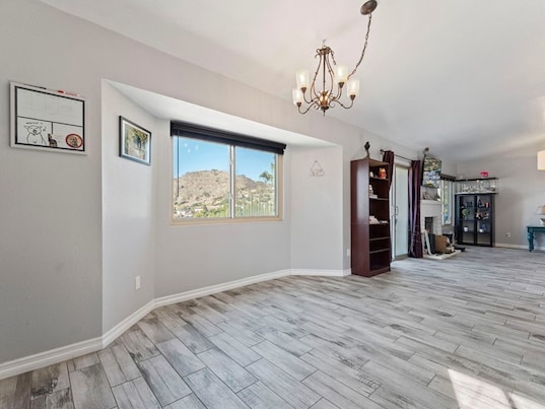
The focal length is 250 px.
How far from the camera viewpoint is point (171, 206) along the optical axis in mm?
3097

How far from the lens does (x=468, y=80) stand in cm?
371

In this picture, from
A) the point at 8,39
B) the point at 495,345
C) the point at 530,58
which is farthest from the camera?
the point at 530,58

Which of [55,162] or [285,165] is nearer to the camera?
[55,162]

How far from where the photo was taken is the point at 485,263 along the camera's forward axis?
5.62 meters

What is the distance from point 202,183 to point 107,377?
7.62 feet

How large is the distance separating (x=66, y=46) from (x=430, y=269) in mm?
6063

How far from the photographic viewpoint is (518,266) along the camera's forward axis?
535cm

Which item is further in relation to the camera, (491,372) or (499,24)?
(499,24)

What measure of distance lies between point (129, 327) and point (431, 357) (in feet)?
8.65

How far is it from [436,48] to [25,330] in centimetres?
464

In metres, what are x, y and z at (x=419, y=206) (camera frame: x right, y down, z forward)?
(3.40, 0.06, 6.09)

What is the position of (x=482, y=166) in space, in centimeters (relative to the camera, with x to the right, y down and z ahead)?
(661, -118, 840)

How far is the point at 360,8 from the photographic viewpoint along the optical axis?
7.49 feet

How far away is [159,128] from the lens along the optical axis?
2980 mm

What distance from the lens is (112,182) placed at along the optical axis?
217 centimetres

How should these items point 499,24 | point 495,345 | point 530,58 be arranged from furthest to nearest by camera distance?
point 530,58 > point 499,24 > point 495,345

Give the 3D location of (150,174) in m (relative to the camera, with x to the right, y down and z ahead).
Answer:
(-1.41, -0.35, 2.83)

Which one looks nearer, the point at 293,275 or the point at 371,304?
the point at 371,304

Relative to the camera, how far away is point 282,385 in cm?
164

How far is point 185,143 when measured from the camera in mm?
3250

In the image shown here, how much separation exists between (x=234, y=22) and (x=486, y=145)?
24.8ft

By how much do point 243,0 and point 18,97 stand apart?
70.8 inches
